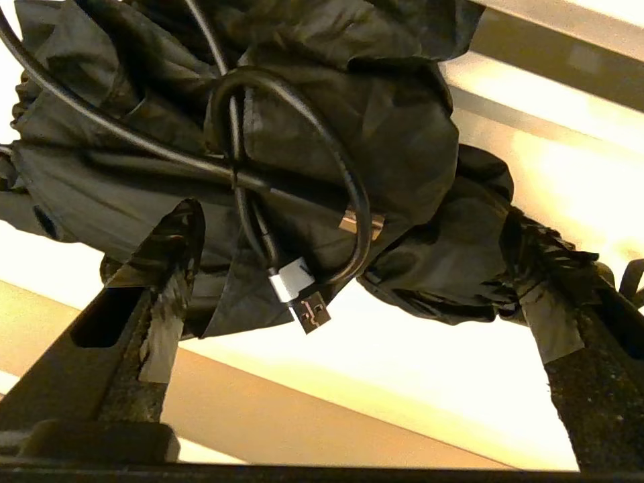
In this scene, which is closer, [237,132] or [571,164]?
[237,132]

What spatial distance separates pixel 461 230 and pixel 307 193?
0.221ft

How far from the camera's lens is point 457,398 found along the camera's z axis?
266mm

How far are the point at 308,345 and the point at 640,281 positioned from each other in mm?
182

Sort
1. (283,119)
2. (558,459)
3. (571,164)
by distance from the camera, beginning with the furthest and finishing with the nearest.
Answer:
(558,459) > (571,164) > (283,119)

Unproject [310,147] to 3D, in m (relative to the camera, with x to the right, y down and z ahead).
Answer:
(-0.004, -0.031, 0.145)

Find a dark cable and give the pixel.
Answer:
(255,180)

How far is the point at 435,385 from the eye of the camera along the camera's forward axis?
26.3cm

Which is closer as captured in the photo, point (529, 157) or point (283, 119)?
point (283, 119)

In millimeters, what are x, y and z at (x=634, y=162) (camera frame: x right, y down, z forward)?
(140, -36, 195)

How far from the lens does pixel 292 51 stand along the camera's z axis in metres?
0.143

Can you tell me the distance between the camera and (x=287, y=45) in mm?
144

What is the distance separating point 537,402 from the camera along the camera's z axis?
26.1 cm

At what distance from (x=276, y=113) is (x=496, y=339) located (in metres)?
0.180

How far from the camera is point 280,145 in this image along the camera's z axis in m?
0.145

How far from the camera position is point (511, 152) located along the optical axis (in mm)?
197

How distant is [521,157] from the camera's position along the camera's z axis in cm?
19.8
